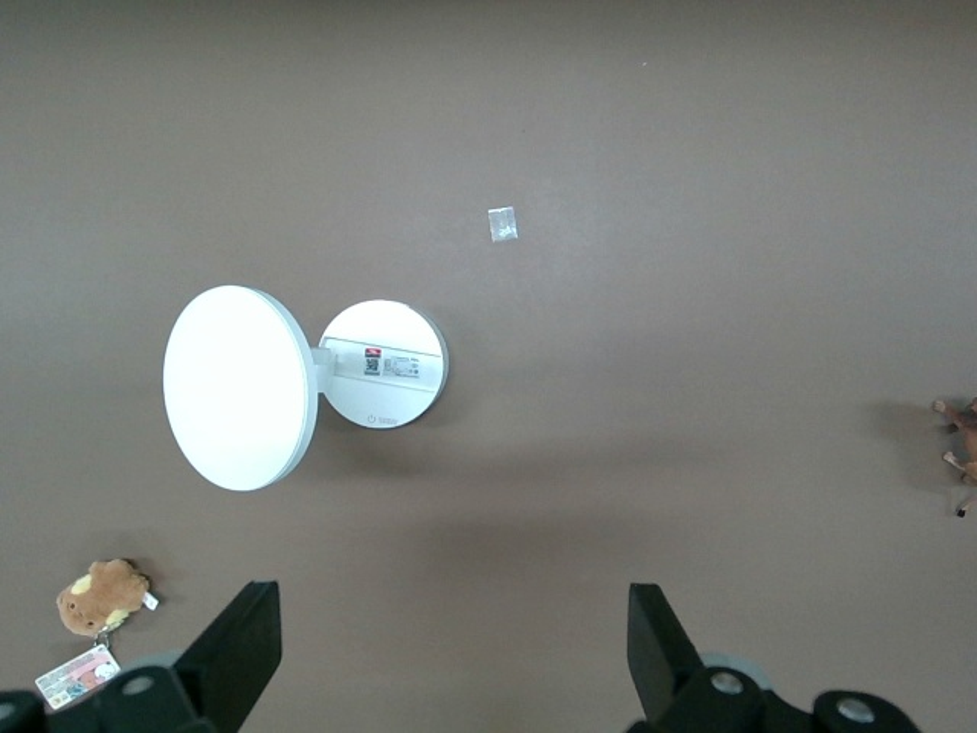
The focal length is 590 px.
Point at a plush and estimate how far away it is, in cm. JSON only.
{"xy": [103, 596], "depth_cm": 57.7}
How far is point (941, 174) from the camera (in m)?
0.532
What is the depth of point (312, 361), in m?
0.324
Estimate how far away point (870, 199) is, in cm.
53.7
